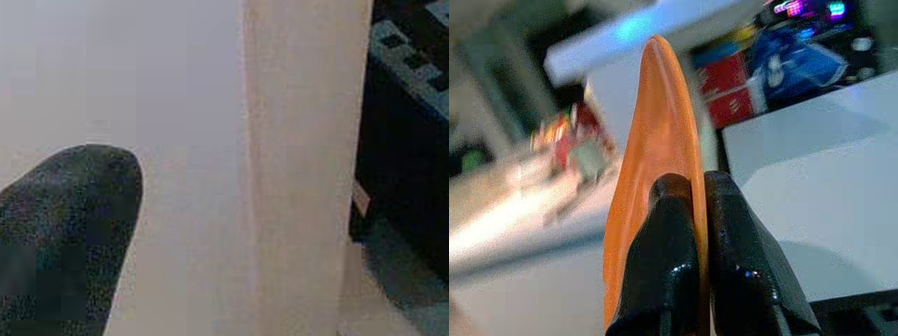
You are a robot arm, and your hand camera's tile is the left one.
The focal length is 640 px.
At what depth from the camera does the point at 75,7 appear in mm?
398

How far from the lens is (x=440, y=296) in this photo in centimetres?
91.3

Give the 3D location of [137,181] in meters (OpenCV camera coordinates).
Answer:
(-0.014, 0.002, 0.106)

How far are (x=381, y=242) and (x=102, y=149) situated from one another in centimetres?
92.7

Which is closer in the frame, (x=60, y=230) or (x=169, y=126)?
(x=60, y=230)

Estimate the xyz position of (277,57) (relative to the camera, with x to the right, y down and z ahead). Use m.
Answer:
(0.040, -0.081, 0.467)

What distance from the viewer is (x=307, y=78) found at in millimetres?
489

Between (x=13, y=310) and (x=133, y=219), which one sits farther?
(x=133, y=219)

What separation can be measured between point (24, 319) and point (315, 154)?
0.50m

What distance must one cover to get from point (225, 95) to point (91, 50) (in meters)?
0.11

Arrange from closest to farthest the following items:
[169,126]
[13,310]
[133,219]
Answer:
[13,310] < [133,219] < [169,126]

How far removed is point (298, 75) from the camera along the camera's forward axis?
484mm

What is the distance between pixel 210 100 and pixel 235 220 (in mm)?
150

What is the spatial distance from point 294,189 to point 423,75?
42.9 centimetres

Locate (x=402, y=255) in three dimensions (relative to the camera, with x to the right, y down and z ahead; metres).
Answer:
(0.272, 0.134, 0.963)

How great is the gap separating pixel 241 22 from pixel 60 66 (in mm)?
123

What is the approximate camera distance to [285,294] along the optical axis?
0.72 metres

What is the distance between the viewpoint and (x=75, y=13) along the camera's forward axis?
40.1 cm

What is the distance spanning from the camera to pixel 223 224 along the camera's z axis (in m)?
0.59

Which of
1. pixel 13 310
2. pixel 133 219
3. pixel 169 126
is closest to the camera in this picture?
pixel 13 310

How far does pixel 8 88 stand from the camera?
42.5 centimetres

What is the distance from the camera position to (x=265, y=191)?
57.4 centimetres
